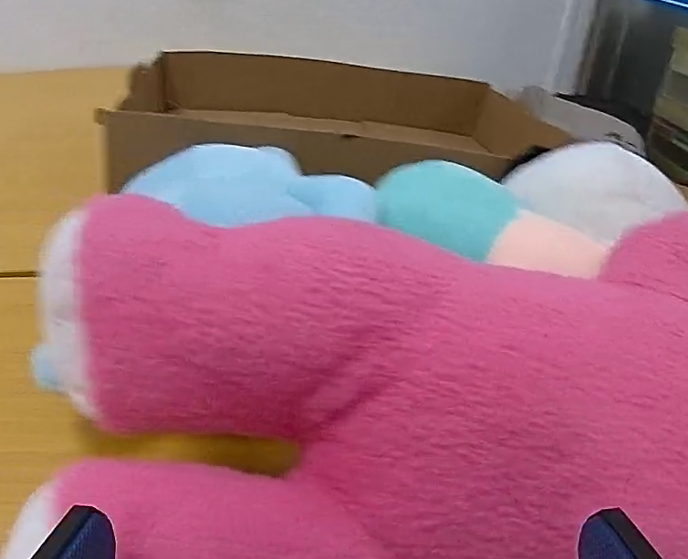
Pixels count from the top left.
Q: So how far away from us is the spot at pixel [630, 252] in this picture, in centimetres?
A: 22.5
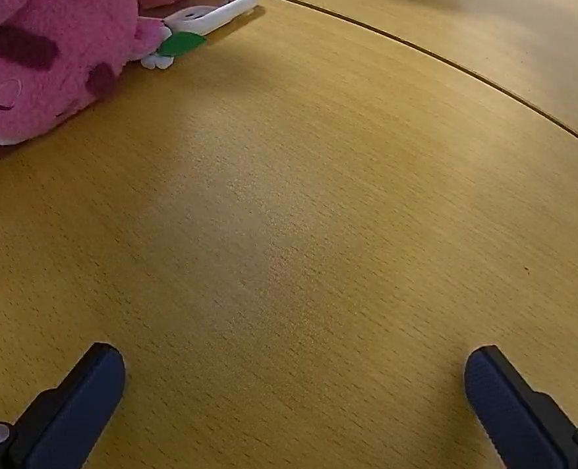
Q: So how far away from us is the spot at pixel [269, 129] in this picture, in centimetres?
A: 18.1
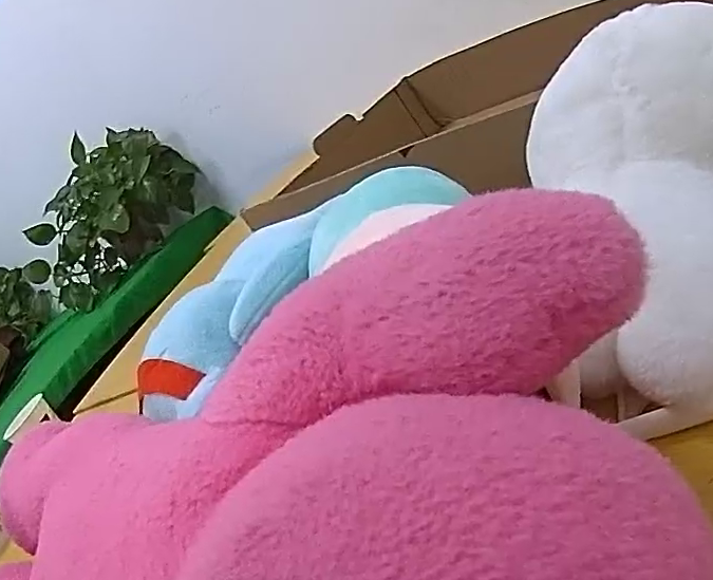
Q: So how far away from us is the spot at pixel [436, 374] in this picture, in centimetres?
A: 12.1
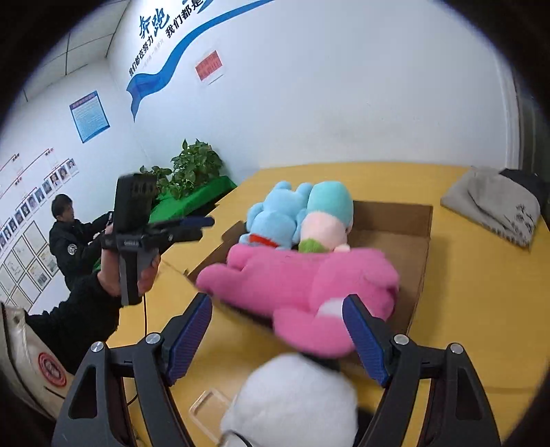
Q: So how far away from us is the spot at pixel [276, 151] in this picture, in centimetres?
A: 109.4
